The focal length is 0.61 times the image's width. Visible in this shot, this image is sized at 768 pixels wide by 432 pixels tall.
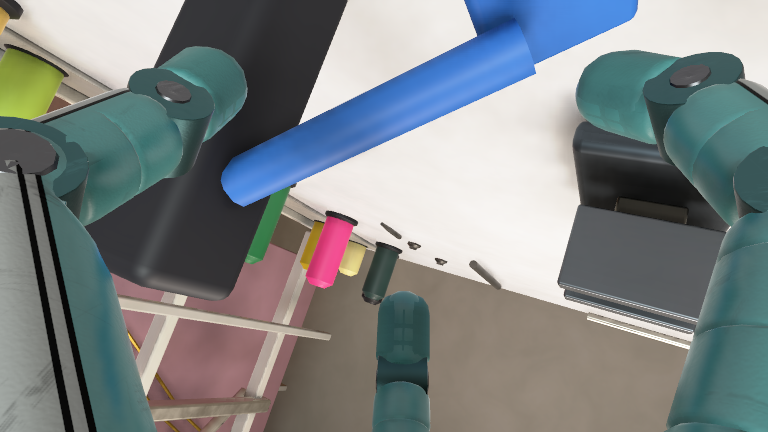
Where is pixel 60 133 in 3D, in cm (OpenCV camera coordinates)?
(-5.1, -1.3, 7.6)

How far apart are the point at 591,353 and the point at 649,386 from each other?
359 mm

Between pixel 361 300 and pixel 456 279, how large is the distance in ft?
2.62

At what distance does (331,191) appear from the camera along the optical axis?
46.24 inches

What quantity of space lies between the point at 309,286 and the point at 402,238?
1.65 m

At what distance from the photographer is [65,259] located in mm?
62

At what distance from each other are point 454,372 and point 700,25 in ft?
10.97

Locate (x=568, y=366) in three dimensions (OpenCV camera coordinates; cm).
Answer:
(119.8, 97.7, 310.4)

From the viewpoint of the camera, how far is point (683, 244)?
16.01 inches

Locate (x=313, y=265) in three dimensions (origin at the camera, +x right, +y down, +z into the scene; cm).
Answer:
(-21.4, 15.0, 145.3)

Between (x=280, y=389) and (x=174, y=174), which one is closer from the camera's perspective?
(x=174, y=174)

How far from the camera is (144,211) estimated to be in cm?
17.3

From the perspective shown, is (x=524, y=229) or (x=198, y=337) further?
(x=198, y=337)

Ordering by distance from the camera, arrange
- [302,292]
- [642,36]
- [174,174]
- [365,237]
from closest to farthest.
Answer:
[174,174], [642,36], [365,237], [302,292]

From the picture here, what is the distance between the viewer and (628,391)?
115.33 inches

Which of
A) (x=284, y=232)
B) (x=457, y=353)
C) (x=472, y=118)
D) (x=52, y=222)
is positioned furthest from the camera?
(x=284, y=232)

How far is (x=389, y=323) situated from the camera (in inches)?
6.52

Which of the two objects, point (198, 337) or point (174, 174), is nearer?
point (174, 174)

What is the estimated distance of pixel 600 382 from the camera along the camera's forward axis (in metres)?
3.00

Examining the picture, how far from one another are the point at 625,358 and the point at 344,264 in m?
2.08

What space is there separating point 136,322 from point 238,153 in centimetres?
212.8

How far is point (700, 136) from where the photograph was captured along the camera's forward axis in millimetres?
83

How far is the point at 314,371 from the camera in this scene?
3.83 m
